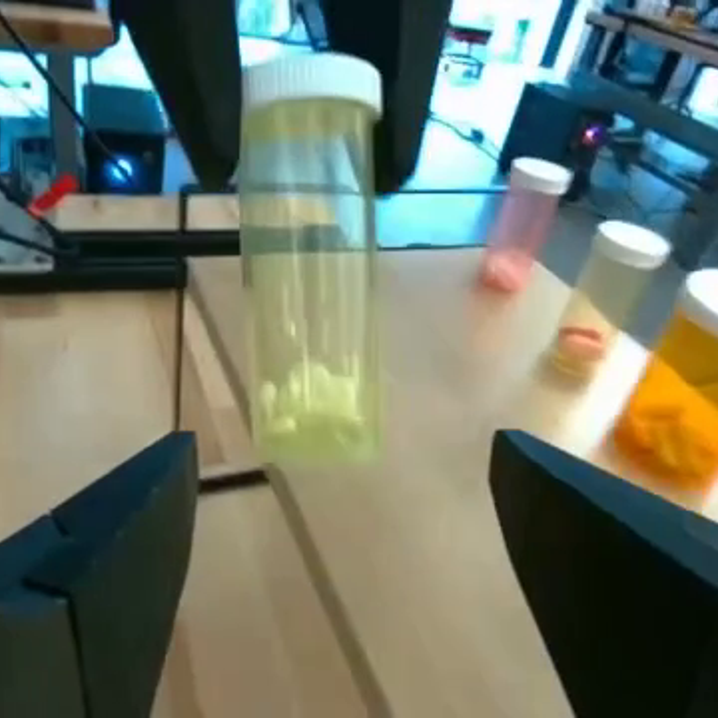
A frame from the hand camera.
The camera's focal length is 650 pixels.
Q1. Compute the x-y correction (tool frame, no approach) needed to point the gripper at the yellow medicine bottle near column 308, row 300. Measure in cm. Positive means left and down.
A1. (1, -3)

Q2. Does the orange bottle near column 713, row 379 lie on the left-hand or right-hand side of the gripper?
A2. right

Q3. how much further forward from the gripper tips to the orange bottle near column 713, row 379
Measure in cm.
A3. 10

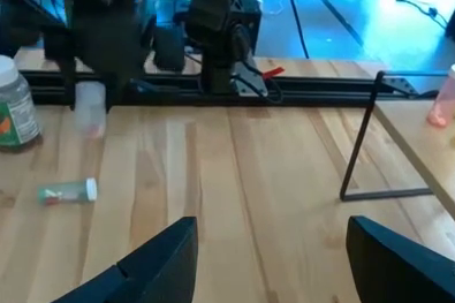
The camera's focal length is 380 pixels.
Q4. Does the vial near column 88, row 104 lie on the left-hand or right-hand side of the gripper?
A4. left

Q5. how much further forward from the gripper tips to the vial near column 88, row 104
Measure in cm.
A5. 33

